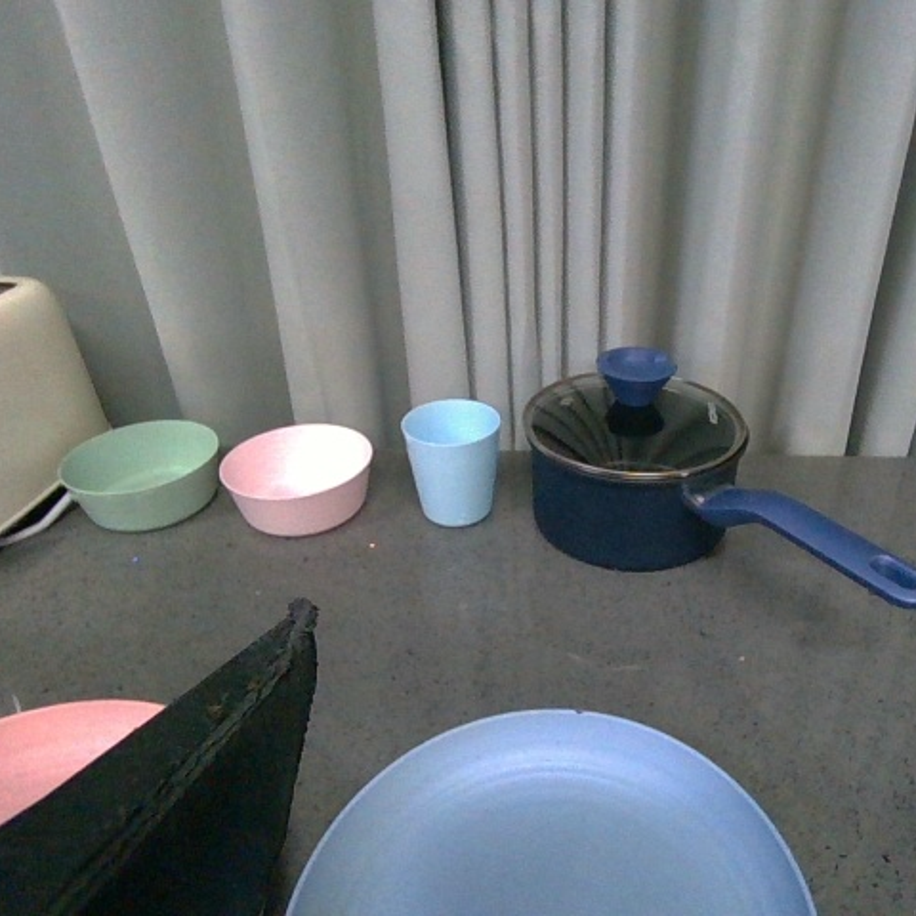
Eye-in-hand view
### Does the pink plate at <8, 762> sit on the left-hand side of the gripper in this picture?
yes

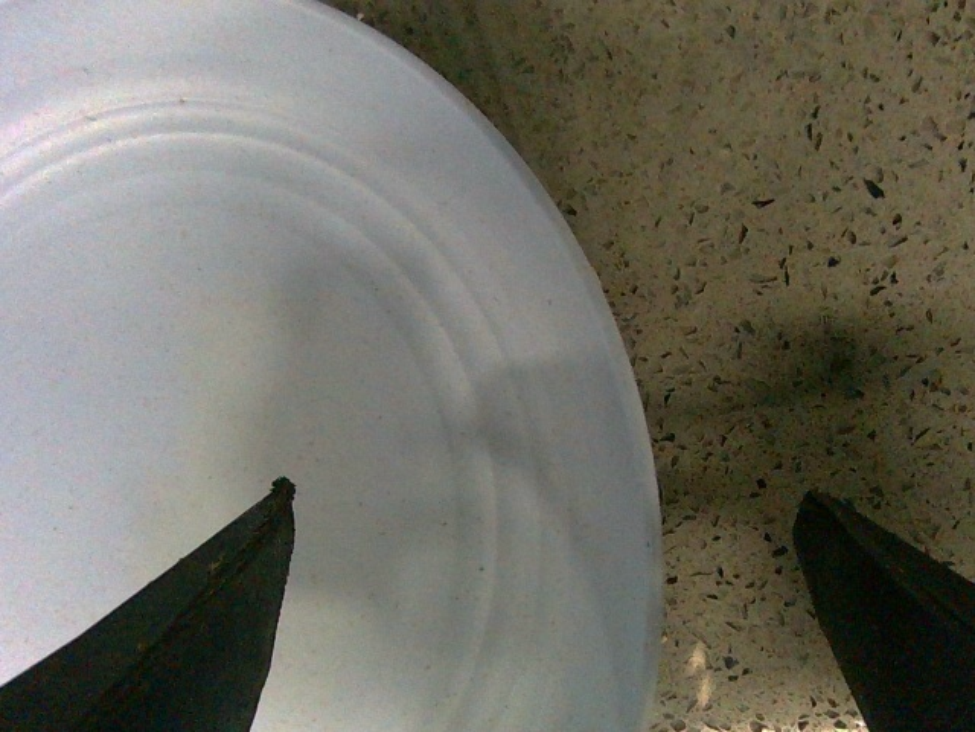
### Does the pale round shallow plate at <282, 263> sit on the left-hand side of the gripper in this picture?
yes

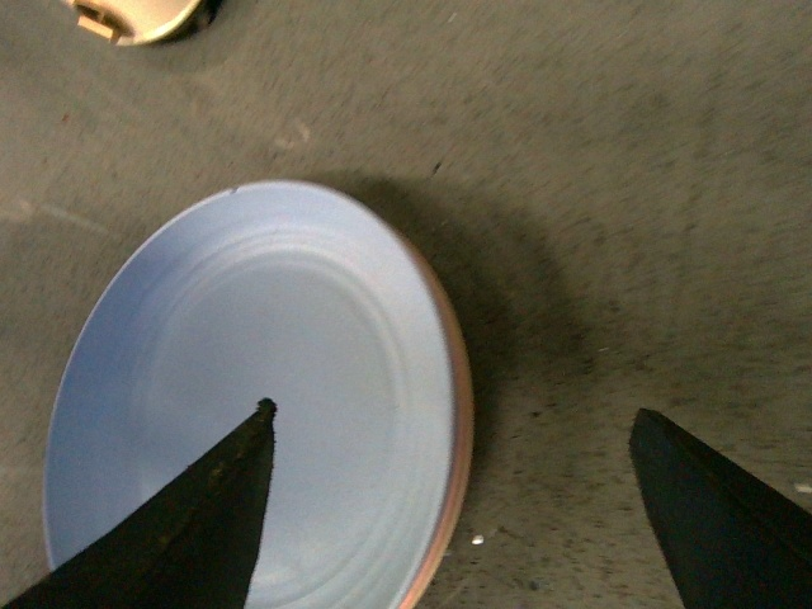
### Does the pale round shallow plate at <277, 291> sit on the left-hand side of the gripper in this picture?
yes

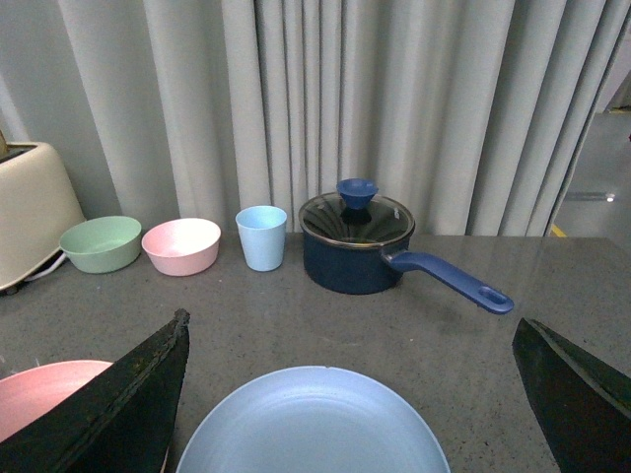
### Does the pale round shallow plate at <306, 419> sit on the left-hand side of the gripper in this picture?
yes

